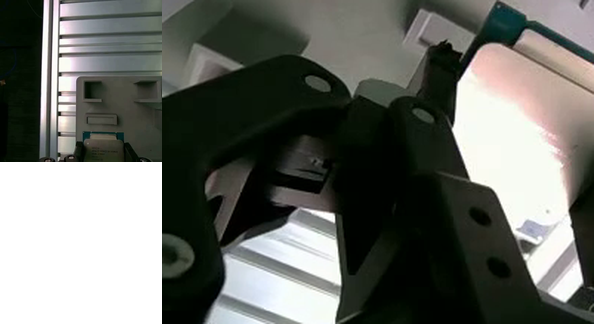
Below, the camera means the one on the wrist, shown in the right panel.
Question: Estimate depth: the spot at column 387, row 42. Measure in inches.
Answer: 9.7 in

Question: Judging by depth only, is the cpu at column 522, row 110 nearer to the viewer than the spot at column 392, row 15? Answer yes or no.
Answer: Yes

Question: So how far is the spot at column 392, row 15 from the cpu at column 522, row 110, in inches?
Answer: 4.4 in

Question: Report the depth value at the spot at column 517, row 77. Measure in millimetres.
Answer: 139 mm

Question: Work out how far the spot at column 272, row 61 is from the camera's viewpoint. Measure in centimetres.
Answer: 11.4 cm

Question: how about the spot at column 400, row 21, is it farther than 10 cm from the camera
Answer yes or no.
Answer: Yes

